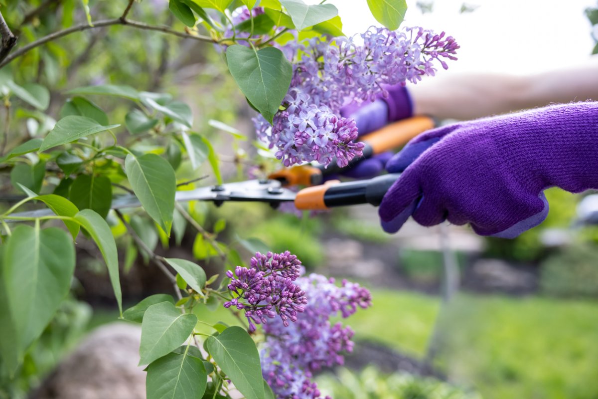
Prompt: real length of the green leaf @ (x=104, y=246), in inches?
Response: approximately 3.6 inches

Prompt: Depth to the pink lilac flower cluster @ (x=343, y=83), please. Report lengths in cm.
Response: approximately 72.0 centimeters

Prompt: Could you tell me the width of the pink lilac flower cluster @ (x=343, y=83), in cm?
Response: approximately 11.9 centimeters

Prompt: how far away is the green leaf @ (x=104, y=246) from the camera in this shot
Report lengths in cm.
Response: approximately 58.0 centimeters

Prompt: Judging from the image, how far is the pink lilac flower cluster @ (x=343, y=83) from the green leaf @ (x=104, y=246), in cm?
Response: approximately 29.3 centimeters

